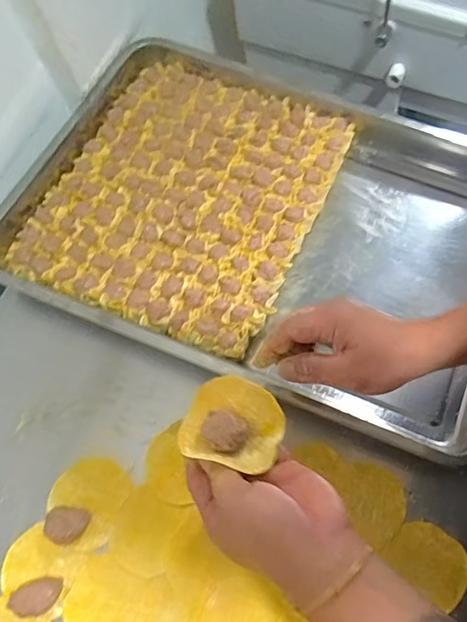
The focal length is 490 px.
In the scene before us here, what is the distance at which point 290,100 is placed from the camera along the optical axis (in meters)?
0.655

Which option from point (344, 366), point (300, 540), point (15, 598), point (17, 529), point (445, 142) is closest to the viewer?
point (300, 540)

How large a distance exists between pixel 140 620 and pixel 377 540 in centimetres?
23.2

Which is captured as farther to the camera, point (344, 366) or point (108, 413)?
point (108, 413)

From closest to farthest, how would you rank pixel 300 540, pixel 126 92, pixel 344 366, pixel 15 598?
pixel 300 540, pixel 344 366, pixel 15 598, pixel 126 92

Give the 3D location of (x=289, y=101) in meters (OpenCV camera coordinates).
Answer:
(0.080, -0.273, 0.655)

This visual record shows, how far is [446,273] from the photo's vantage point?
0.565 metres

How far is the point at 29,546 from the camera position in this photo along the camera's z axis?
51.0cm

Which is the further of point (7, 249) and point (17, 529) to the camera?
point (7, 249)

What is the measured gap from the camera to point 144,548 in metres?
0.488

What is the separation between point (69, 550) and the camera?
497mm

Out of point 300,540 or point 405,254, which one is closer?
point 300,540

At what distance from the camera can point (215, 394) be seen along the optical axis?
0.412 m

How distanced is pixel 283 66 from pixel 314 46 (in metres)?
0.080

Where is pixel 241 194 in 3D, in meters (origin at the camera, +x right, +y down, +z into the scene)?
(0.015, -0.140, 0.612)

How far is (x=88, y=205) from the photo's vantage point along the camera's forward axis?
632 millimetres

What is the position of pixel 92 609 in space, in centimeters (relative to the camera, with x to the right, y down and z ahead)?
(-12.5, 27.8, 46.9)

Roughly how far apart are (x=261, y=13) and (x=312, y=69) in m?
0.113

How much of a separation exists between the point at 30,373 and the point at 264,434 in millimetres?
364

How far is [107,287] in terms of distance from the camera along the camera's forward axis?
0.583 meters

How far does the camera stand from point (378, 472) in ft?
1.577

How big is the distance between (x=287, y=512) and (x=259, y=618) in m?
0.185

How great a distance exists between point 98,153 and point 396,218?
0.381 m
